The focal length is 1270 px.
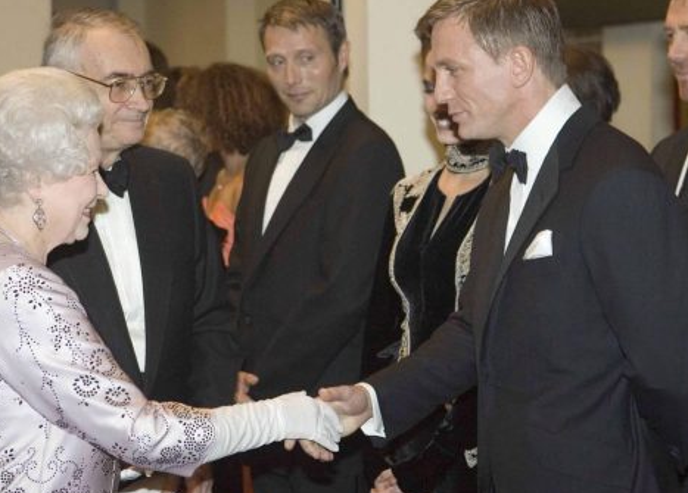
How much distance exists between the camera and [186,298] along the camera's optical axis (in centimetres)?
323

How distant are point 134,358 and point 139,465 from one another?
728 mm

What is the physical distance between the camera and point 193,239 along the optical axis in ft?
10.9

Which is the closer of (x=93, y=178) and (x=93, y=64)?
(x=93, y=178)

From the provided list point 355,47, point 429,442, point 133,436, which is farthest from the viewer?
point 355,47

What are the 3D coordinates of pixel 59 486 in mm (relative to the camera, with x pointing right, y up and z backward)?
(-515, -435, -2275)

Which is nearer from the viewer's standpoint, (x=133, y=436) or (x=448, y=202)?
(x=133, y=436)

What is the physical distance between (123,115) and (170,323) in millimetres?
525

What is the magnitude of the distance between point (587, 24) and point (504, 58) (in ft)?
9.80

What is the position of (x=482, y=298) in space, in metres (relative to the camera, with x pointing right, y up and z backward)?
(0.29, -0.11, -2.61)

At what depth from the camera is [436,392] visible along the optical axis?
9.54ft

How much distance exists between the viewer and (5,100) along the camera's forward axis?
91.9 inches

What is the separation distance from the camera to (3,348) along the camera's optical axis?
2.20 m

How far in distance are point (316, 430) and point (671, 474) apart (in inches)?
28.5

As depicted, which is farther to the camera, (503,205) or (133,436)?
(503,205)

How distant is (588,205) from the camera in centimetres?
242

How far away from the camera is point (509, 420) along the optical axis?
2.53 meters

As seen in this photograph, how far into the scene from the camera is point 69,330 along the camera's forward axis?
2212mm

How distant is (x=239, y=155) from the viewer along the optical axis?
4.99 m

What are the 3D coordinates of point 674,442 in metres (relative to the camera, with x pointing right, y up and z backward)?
(0.66, -0.39, -2.52)

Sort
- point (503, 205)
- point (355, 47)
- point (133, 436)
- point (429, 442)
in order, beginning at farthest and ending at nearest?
point (355, 47) > point (429, 442) > point (503, 205) > point (133, 436)

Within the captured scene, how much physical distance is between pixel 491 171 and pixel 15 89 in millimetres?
1211

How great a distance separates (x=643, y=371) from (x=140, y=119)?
1383 millimetres
